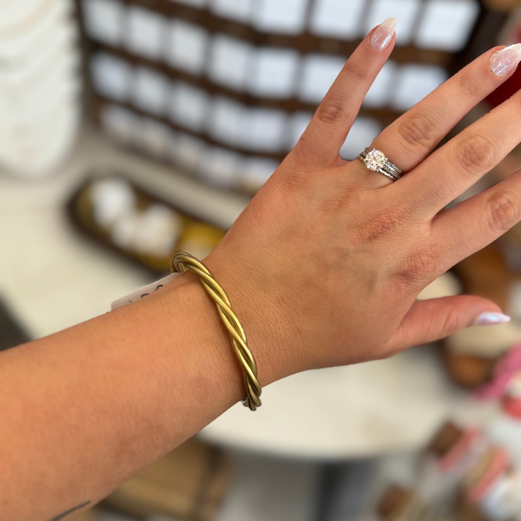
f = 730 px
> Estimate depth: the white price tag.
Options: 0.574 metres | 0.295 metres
0.295 metres
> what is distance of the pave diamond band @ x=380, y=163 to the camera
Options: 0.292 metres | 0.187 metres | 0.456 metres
0.292 metres
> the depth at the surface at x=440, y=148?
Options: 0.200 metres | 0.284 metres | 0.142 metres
0.284 metres
